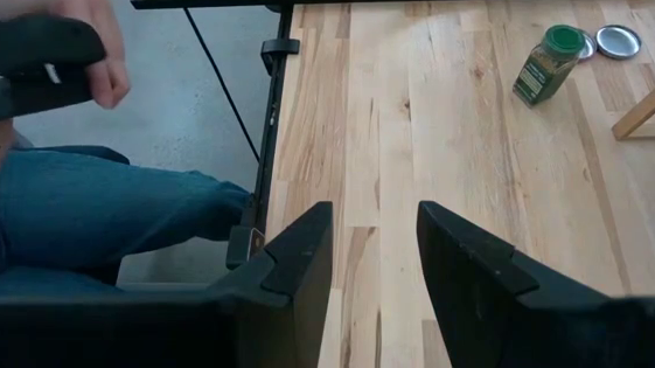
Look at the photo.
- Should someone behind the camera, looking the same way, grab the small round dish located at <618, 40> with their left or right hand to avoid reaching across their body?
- Right
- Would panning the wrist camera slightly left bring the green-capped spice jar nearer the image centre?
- No
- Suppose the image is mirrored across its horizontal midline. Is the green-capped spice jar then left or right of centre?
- Right
